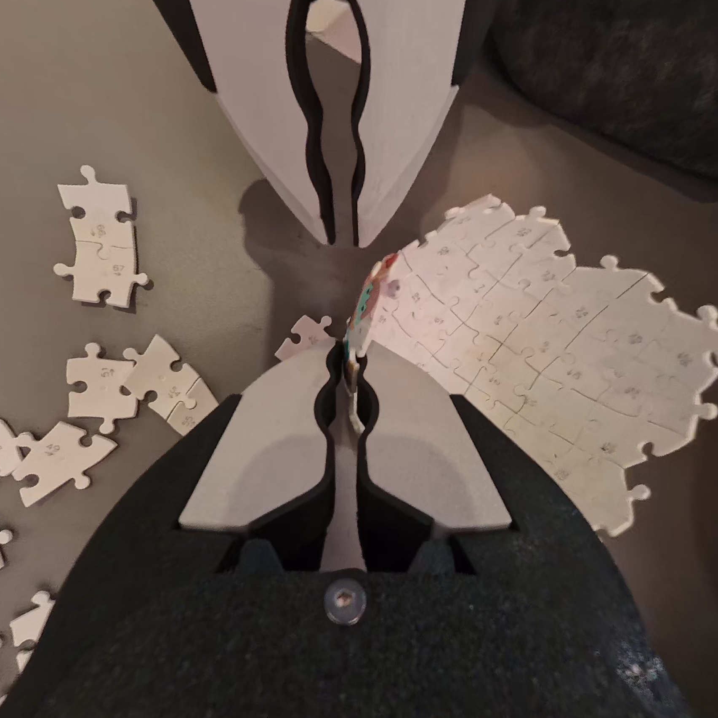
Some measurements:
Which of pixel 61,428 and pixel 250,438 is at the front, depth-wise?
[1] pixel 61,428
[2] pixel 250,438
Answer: 2
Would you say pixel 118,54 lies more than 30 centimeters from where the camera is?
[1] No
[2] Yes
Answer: 1
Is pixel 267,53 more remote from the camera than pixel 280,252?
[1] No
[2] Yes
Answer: 1
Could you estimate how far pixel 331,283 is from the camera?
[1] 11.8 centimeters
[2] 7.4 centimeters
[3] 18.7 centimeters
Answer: 3
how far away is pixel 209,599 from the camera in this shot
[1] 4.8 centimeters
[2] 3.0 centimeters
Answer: 1
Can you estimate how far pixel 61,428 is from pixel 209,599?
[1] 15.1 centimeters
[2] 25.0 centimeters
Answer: 1
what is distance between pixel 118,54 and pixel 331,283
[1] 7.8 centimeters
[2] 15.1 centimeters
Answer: 2
